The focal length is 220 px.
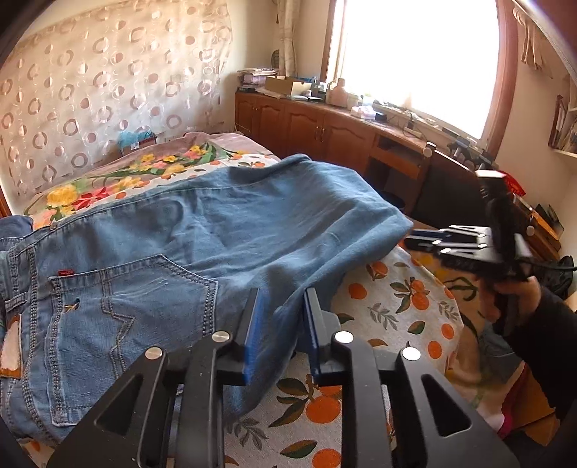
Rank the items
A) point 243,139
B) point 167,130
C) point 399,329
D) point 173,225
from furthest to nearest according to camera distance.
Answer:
point 167,130, point 243,139, point 173,225, point 399,329

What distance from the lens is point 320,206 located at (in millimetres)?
248

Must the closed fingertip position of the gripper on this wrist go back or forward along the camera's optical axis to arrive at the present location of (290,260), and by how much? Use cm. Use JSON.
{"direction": "forward", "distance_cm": 5.5}

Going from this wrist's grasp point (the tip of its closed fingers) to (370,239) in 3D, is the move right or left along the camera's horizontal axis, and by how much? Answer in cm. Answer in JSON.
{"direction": "right", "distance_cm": 7.6}

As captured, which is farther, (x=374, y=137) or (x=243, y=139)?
(x=243, y=139)

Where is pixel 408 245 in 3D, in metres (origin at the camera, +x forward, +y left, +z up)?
(0.290, -0.183, -0.006)

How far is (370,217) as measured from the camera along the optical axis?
213 millimetres

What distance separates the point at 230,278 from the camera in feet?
0.608

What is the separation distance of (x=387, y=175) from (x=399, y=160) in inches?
13.42

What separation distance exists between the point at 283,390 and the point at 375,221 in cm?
17.7

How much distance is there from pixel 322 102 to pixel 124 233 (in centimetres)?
174.5

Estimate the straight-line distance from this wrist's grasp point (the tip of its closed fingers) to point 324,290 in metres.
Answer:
0.048

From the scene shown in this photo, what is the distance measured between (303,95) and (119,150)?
1607mm

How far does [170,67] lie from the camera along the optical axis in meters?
1.246

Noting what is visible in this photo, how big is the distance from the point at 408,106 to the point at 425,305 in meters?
1.619

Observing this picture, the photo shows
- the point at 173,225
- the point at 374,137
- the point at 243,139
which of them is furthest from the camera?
the point at 243,139

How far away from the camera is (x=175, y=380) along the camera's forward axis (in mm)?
61

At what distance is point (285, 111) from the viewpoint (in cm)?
150.7

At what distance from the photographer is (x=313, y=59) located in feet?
4.785

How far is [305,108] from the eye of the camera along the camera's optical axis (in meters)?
1.362

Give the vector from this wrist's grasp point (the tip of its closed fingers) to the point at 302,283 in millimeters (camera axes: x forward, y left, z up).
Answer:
(32, -14, 4)

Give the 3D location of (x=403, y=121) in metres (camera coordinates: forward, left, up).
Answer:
(1.182, -0.808, 0.811)

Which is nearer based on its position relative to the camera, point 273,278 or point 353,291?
point 273,278

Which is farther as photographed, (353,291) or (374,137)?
(374,137)

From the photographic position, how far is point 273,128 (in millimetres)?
1673

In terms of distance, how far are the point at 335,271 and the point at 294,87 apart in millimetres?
1738

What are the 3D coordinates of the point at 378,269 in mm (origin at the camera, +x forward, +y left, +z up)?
(253, -115, -33)
